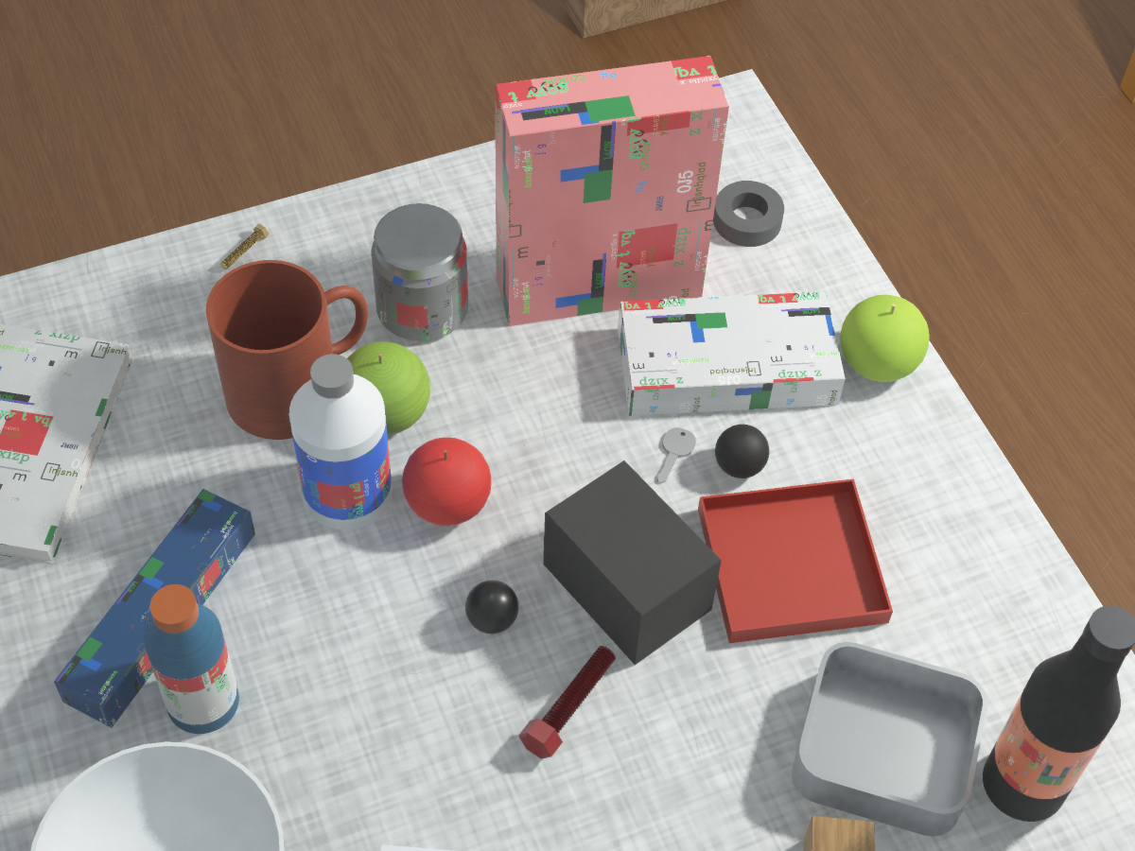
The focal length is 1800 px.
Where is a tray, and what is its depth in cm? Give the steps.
Pixel: (890, 738)
Edge pixels: (806, 715), (976, 763)
Apparent size = √((976 - 806)² + (763 - 715)²) = 177 px
Real size ≈ 12.5 cm
Depth = focal length × real size / apparent size = 1800 × 12.5 / 177 = 127.1 cm
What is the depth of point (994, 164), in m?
2.750
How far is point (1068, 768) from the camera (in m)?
1.193
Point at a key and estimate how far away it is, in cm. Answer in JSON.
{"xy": [675, 449], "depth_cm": 143.6}
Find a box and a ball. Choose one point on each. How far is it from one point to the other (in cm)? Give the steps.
Box: at (729, 354), depth ≈ 145.0 cm
Ball: at (492, 606), depth ≈ 131.1 cm
Gap across the image ≈ 26.6 cm
Depth gap = 145.0 - 131.1 = 13.9 cm
Straight-line distance = √(gap across the image² + depth gap²) = √(26.6² + 13.9²) = 30.0 cm
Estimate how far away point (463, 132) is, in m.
2.757
